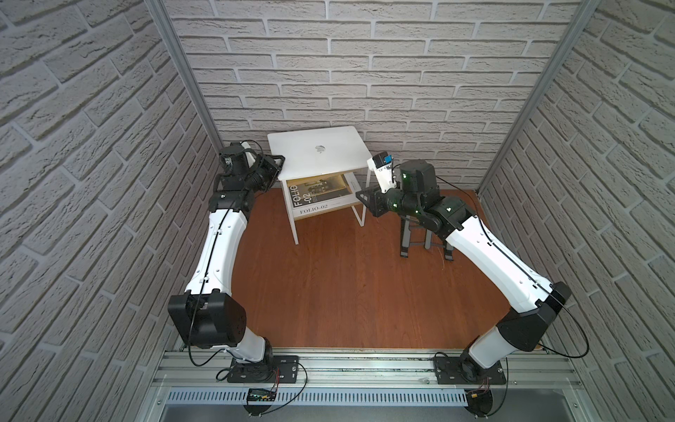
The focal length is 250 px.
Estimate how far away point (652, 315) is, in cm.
56.1
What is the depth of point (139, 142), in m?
0.660
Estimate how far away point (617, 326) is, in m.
0.635
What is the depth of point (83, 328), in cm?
53.2
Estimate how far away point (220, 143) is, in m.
1.047
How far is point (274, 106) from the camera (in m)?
0.948
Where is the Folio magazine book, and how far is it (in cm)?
(326, 194), 93.9 cm
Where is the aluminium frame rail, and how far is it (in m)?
(287, 369), 0.751 m
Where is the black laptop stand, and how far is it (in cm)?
(406, 225), 102.1 cm
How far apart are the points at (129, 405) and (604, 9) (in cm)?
161.8
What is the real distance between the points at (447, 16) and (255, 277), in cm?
104.6
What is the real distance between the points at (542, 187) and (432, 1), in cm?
68.4
